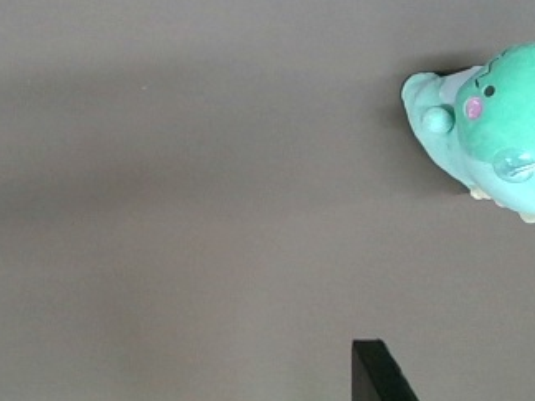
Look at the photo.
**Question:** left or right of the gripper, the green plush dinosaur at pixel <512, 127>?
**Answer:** right

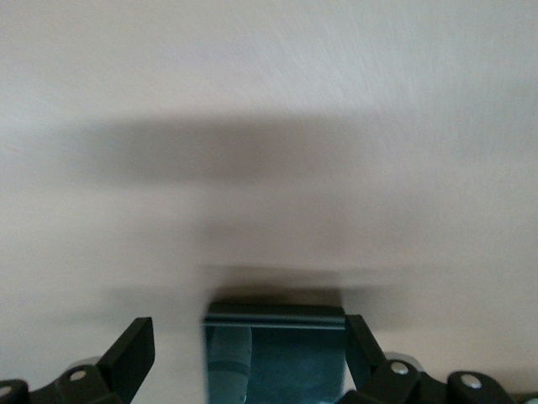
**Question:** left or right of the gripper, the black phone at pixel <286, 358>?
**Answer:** right

